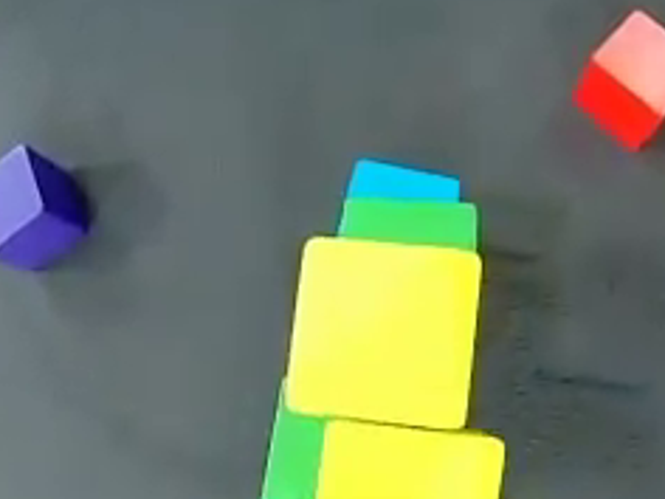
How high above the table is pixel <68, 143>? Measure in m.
Its height is 0.000 m.
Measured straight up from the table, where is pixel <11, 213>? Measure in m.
It's 0.030 m up.
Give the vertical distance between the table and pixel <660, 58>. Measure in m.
Its height is 0.028 m.
